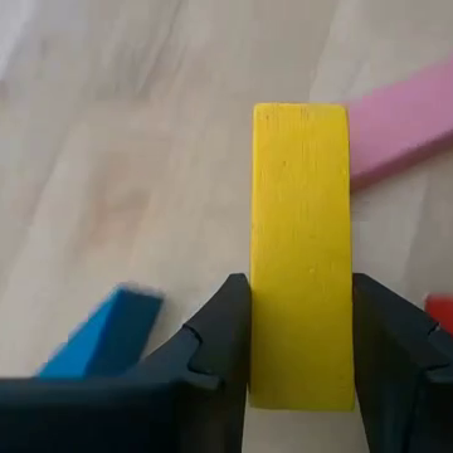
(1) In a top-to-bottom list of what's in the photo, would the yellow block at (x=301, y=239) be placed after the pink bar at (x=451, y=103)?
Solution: Yes
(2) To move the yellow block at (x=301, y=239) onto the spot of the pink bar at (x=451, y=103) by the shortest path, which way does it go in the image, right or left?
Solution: Right
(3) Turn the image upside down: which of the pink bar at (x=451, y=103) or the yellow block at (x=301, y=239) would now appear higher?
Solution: The yellow block
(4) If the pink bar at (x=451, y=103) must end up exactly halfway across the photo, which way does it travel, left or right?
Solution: Left
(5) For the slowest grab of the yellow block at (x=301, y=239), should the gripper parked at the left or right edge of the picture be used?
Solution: Left
